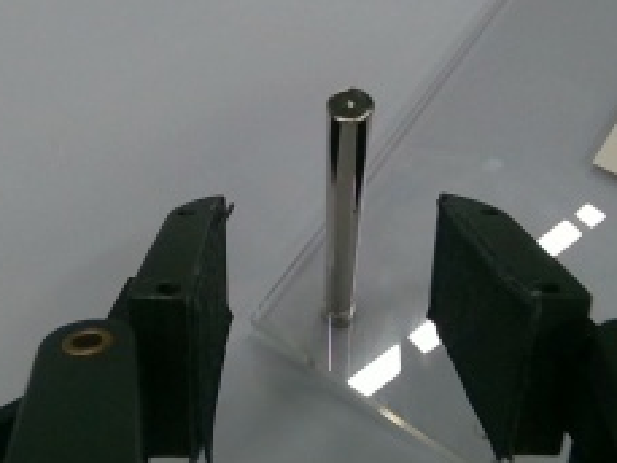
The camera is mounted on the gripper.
Any idea how far the spot at pixel 338,49 is from the spot at pixel 529,372? Give it in inches. Digits only. -> 5.2
The metal pin is how far from the camera? Give it in inches. Digits only. If it isn't there, say 'absent'. -> 3.2
Report the depth value at the spot at pixel 103,353. Give it in inches. Digits only. -> 2.6
